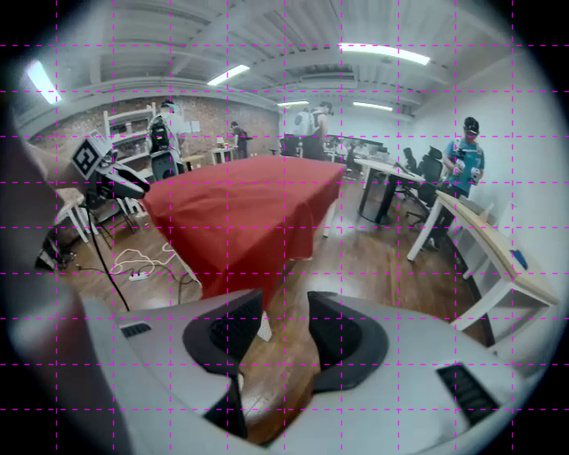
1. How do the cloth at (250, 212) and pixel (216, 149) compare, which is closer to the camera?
The cloth at (250, 212).
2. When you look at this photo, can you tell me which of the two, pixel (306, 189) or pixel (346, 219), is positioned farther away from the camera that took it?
That's pixel (346, 219).
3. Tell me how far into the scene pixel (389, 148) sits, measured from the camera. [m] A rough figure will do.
Estimated at 4.0 metres.
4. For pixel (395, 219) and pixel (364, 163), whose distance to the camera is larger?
Pixel (395, 219).
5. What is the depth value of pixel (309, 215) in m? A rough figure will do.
Approximately 0.3 metres.
